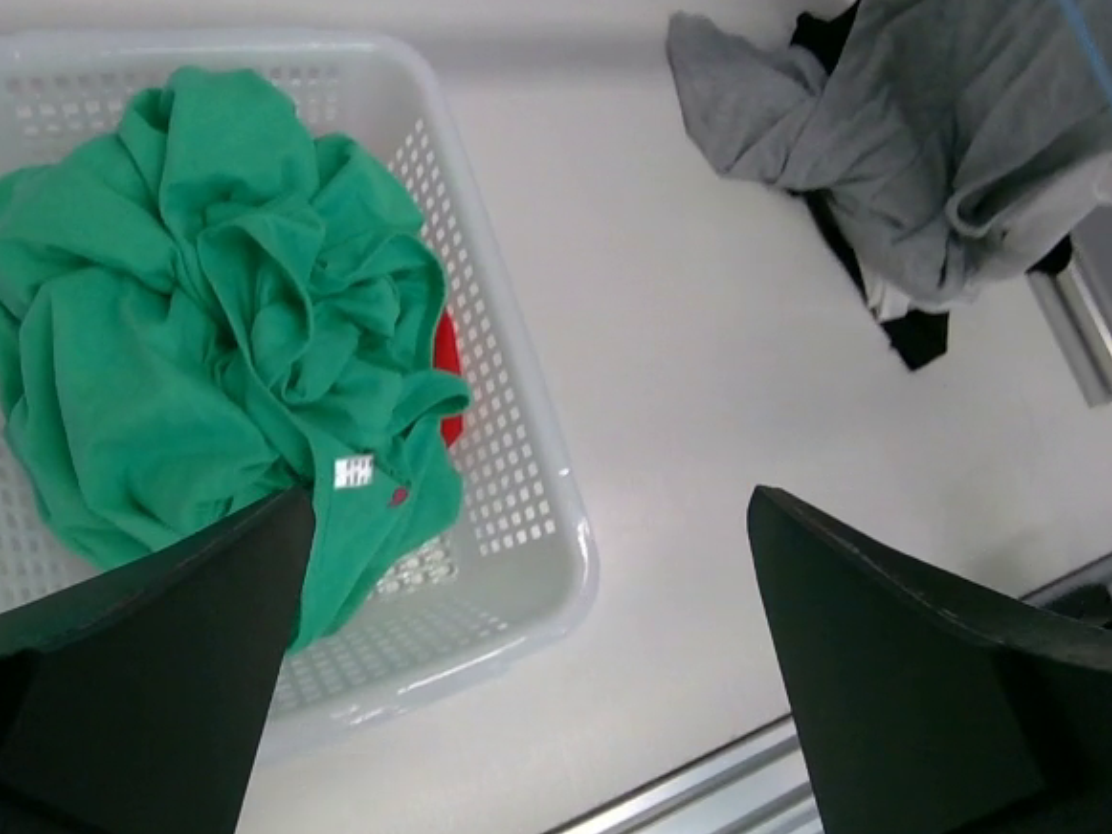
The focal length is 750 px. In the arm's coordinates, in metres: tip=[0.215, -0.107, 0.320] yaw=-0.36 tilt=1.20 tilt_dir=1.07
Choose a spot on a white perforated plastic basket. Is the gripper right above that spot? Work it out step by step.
White perforated plastic basket: pixel (504, 584)
Spot straight below the gripper: (367, 585)
Gap right in the picture: about 0.075 m
Gap up in the picture: about 0.003 m
Picture right, in the arm's axes = (cos(yaw), sin(yaw)) = (cos(-0.36), sin(-0.36)) = (0.936, -0.352)
Picture up, in the arm's axes = (-sin(yaw), cos(yaw)) = (0.352, 0.936)
Move = gap right * picture right + gap up * picture up = 0.075 * (0.936, -0.352) + 0.003 * (0.352, 0.936) = (0.071, -0.024) m
Goal = tip + move = (0.215, -0.107) + (0.071, -0.024) = (0.286, -0.131) m
Length of the move = sqrt(0.071^2 + (-0.024)^2) = 0.075 m
Lined up (within 0.02 m)? 0.075 >= 0.02, so no
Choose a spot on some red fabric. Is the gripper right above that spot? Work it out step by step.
Red fabric: pixel (444, 339)
Spot straight below the gripper: (367, 585)
Gap right in the picture: about 0.034 m
Gap up in the picture: about 0.137 m
Picture right, in the arm's axes = (cos(yaw), sin(yaw)) = (cos(-0.36), sin(-0.36)) = (0.936, -0.352)
Picture up, in the arm's axes = (-sin(yaw), cos(yaw)) = (0.352, 0.936)
Move = gap right * picture right + gap up * picture up = 0.034 * (0.936, -0.352) + 0.137 * (0.352, 0.936) = (0.080, 0.116) m
Goal = tip + move = (0.215, -0.107) + (0.080, 0.116) = (0.295, 0.009) m
Length of the move = sqrt(0.080^2 + 0.116^2) = 0.141 m
Lined up (within 0.02 m)? 0.141 >= 0.02, so no
